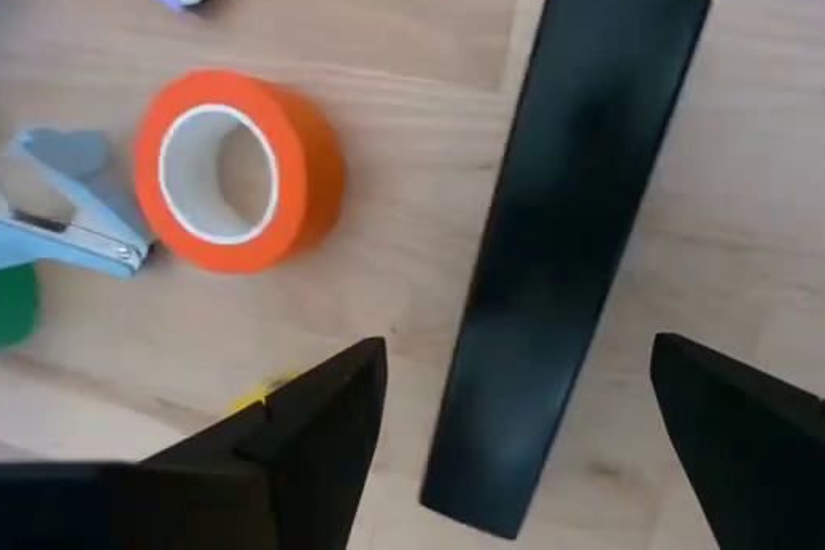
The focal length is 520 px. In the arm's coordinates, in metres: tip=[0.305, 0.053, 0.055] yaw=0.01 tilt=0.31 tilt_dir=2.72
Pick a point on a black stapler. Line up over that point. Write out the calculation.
Black stapler: at (569, 250)
Where the gripper would land: (527, 338)
Offset right in the picture ≈ 0.008 m
Offset up in the picture ≈ 0.021 m
Picture right, in the arm's axes = (cos(yaw), sin(yaw)) = (cos(0.01), sin(0.01)) = (1.000, 0.010)
Picture up, in the arm's axes = (-sin(yaw), cos(yaw)) = (-0.010, 1.000)
Move = offset right × picture right + offset up × picture up = 0.008 × (1.000, 0.010) + 0.021 × (-0.010, 1.000) = (0.008, 0.021) m
New position = tip + move = (0.305, 0.053) + (0.008, 0.021) = (0.313, 0.074) m
Distance to move = √(0.008² + 0.021²) = 0.022 m
Lined up before the move (within 0.02 m)? 0.022 ≥ 0.02, so no
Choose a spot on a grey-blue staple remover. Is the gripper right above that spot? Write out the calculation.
Grey-blue staple remover: at (97, 250)
Where the gripper would land: (527, 338)
Offset right in the picture ≈ -0.161 m
Offset up in the picture ≈ 0.007 m
Picture right, in the arm's axes = (cos(yaw), sin(yaw)) = (cos(0.01), sin(0.01)) = (1.000, 0.010)
Picture up, in the arm's axes = (-sin(yaw), cos(yaw)) = (-0.010, 1.000)
Move = offset right × picture right + offset up × picture up = -0.161 × (1.000, 0.010) + 0.007 × (-0.010, 1.000) = (-0.161, 0.005) m
New position = tip + move = (0.305, 0.053) + (-0.161, 0.005) = (0.144, 0.058) m
Distance to move = √((-0.161)² + 0.005²) = 0.161 m
Lined up (within 0.02 m)? 0.161 ≥ 0.02, so no
